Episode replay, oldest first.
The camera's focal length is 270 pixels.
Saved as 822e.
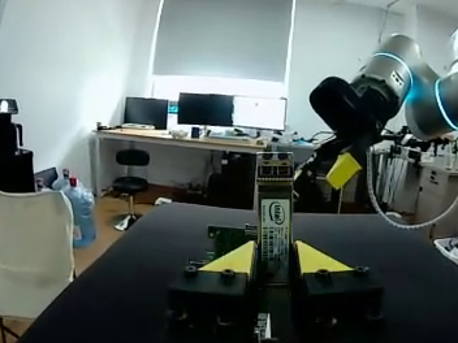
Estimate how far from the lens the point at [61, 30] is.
1.86 m
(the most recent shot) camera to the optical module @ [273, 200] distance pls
0.12 m
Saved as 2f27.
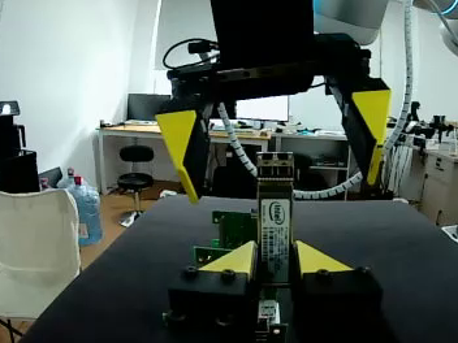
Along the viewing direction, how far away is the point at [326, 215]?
0.63 m
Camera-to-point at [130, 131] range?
2.58 m
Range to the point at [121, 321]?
0.29 m
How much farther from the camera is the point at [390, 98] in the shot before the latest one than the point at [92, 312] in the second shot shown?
0.07 m
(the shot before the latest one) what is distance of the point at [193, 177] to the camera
3.17 m
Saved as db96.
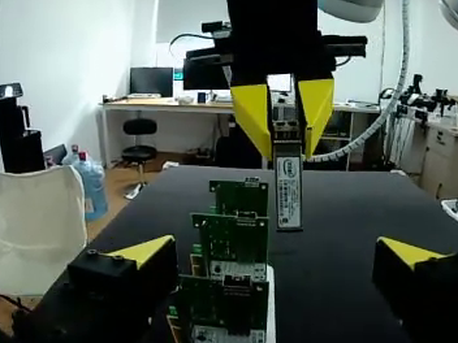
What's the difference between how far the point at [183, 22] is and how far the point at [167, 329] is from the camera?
2.59 m
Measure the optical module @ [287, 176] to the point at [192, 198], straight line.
0.48 m
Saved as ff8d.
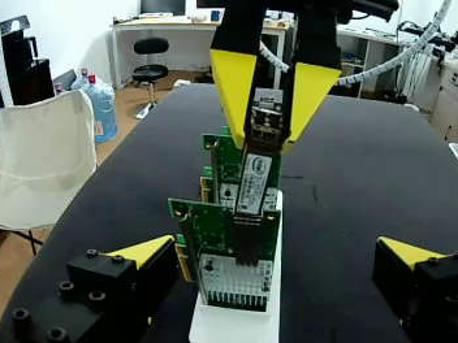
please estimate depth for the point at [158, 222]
0.34 m
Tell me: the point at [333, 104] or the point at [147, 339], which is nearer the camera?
the point at [147, 339]
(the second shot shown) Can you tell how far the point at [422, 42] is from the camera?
2.36 m
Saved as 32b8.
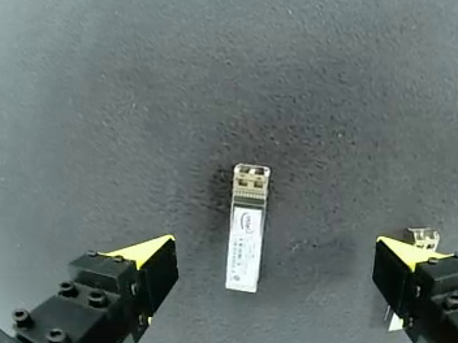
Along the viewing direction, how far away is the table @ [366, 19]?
0.10 m
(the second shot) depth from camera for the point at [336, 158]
2.69 m
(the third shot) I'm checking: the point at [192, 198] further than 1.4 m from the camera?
nope
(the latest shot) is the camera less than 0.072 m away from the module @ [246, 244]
nope
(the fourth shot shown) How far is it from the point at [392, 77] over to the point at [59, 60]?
3.20 m
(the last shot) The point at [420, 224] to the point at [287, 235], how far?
0.06 m
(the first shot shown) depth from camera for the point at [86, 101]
2.46 m
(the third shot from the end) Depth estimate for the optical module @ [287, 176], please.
0.13 m
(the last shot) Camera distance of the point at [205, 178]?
0.12 m
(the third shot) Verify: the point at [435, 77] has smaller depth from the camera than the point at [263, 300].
nope
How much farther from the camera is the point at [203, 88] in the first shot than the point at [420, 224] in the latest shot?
2.95 m
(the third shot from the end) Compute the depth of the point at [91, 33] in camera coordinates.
2.27 m
